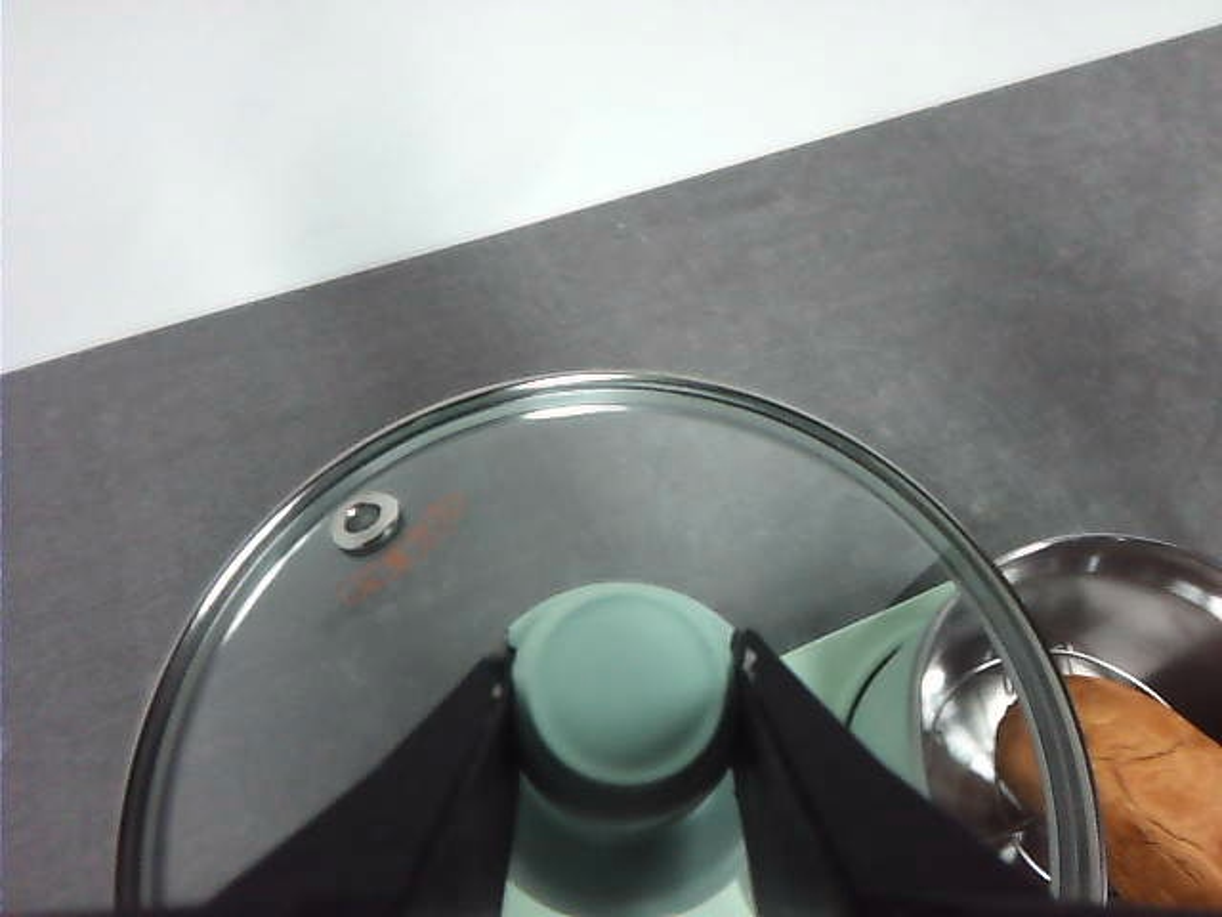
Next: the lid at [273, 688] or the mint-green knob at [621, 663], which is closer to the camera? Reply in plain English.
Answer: Between the mint-green knob at [621, 663] and the lid at [273, 688], the nearer to the camera turns out to be the mint-green knob.
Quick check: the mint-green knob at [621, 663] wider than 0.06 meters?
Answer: No.
